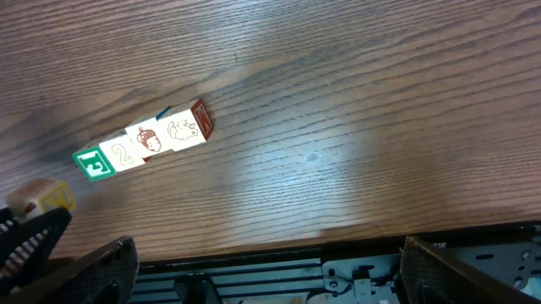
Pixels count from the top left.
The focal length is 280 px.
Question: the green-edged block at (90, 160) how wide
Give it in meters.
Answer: 0.030 m

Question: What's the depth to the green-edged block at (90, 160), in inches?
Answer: 9.4 in

